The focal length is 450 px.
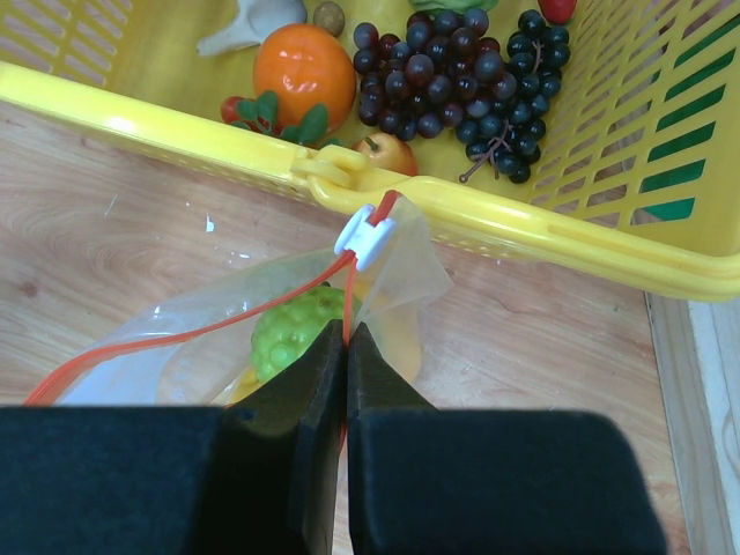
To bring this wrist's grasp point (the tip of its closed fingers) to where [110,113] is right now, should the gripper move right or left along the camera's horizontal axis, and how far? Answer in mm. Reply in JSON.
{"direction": "left", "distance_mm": 86}

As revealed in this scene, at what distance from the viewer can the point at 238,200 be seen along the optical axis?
396 mm

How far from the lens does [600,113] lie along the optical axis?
0.930 feet

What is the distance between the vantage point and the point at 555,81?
351mm

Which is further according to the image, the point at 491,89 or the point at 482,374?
the point at 482,374

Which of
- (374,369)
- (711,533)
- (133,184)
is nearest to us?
(374,369)

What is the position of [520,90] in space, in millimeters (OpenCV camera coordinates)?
(120, -143, 347)

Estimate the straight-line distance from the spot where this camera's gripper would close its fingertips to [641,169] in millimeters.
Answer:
169

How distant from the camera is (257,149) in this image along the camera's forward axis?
157 millimetres

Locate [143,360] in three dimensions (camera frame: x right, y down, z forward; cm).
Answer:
(-19.4, 7.5, 39.0)

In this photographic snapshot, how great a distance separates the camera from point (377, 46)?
362 mm

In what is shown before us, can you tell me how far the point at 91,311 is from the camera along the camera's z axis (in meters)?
0.395

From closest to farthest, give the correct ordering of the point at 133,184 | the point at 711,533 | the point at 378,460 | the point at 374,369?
1. the point at 378,460
2. the point at 374,369
3. the point at 711,533
4. the point at 133,184

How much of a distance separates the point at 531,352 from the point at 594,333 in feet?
0.181

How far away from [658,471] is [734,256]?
0.303 meters

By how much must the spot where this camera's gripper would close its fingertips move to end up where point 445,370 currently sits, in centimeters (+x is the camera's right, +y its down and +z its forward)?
(7.3, 6.1, 22.7)

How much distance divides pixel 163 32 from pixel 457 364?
1.297 ft

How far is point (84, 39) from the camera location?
1.178 feet

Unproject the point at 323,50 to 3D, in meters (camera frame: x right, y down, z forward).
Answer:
(-0.033, -0.170, 0.340)

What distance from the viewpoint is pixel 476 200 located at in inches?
5.64

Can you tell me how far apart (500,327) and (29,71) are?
1.114 feet

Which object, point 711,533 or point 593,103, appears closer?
point 593,103

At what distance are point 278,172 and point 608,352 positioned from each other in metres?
0.332

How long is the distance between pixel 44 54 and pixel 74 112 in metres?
0.240

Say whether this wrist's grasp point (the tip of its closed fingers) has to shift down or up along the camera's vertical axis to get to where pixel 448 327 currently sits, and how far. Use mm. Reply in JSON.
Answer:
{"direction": "down", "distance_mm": 25}

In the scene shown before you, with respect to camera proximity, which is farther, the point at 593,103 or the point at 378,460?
the point at 593,103

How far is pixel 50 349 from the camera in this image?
0.395 m
